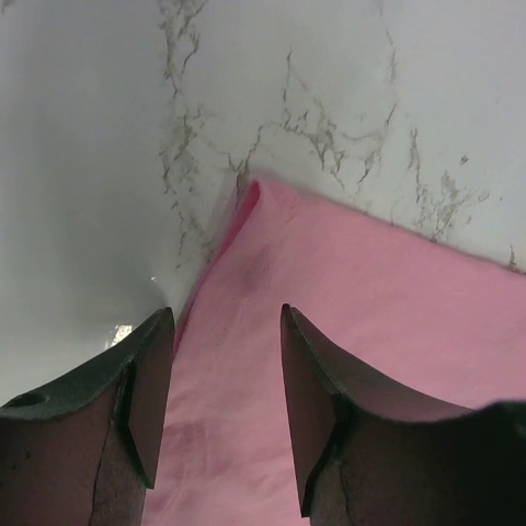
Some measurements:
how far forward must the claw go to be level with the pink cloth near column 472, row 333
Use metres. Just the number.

0.038

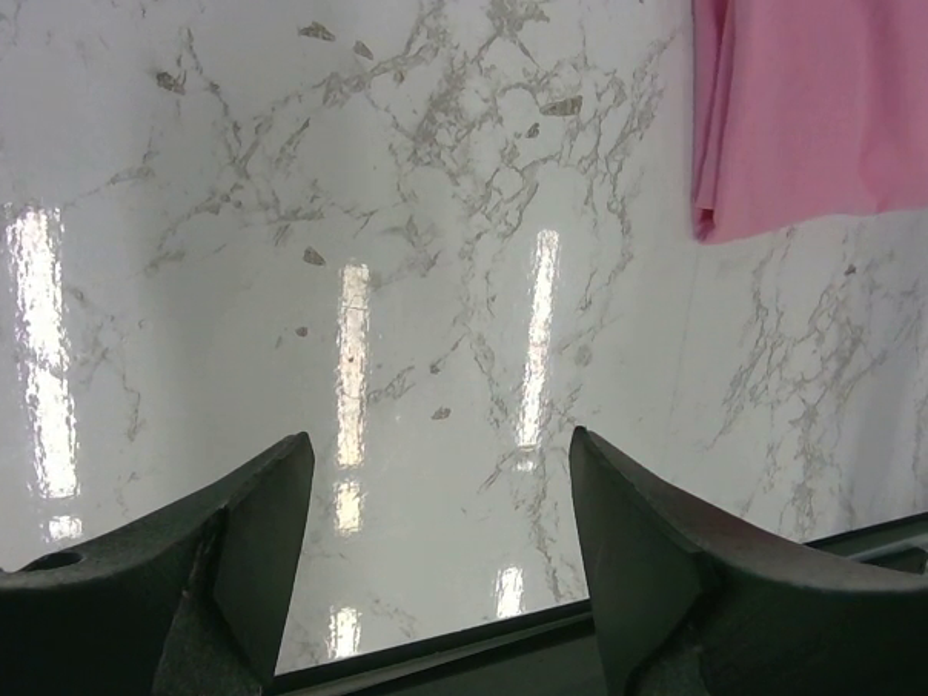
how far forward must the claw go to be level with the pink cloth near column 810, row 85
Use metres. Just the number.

0.272

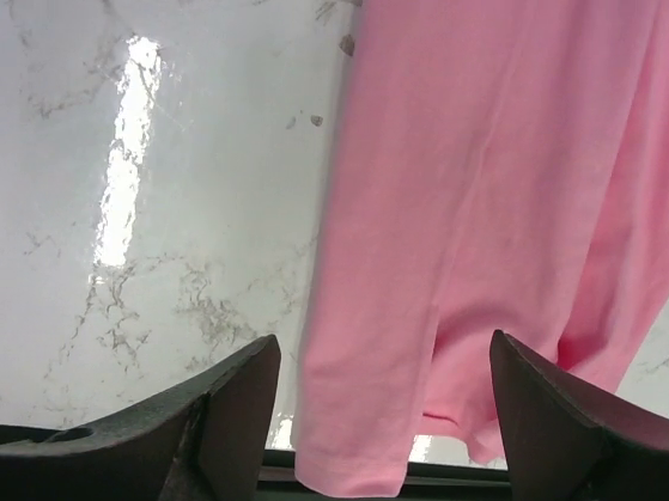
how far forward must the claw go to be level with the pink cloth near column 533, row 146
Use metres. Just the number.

0.132

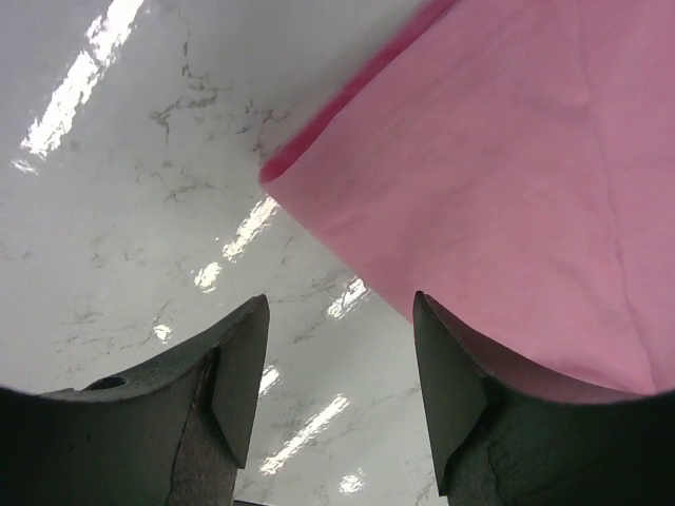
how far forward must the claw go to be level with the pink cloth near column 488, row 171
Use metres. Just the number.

0.071

